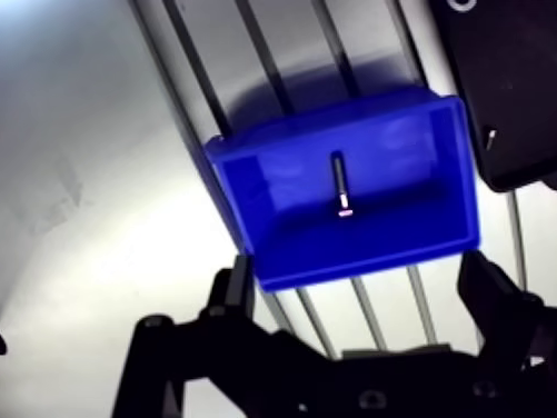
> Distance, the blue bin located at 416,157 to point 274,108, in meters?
0.113 m
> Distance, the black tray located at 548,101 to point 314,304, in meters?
0.267 m
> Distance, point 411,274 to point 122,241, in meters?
0.259 m
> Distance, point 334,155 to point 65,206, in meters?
0.243 m
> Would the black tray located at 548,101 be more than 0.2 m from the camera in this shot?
yes
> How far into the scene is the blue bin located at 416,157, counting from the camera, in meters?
The blue bin located at 416,157 sits about 0.311 m away.
